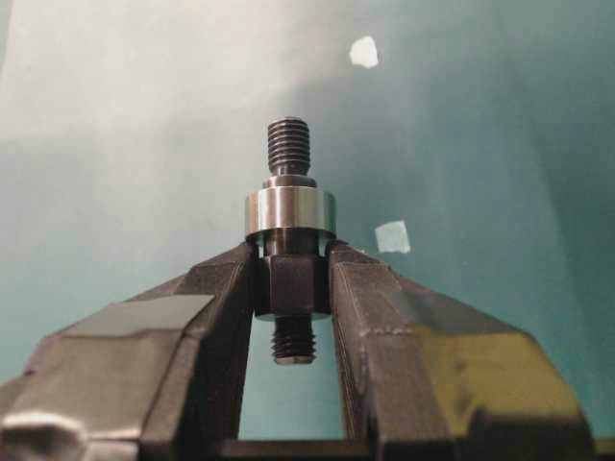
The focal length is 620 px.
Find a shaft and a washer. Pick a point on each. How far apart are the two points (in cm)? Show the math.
Shaft: at (289, 144), depth ≈ 16.2 cm
Washer: at (289, 212), depth ≈ 15.5 cm
Gap in the image plane ≈ 1.8 cm
Depth gap = 16.2 - 15.5 = 0.7 cm
Distance = √(gap in the image plane² + depth gap²) = √(1.8² + 0.7²) = 1.9 cm
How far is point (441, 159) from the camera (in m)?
0.247
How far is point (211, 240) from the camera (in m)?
0.251
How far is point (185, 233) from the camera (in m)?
0.254
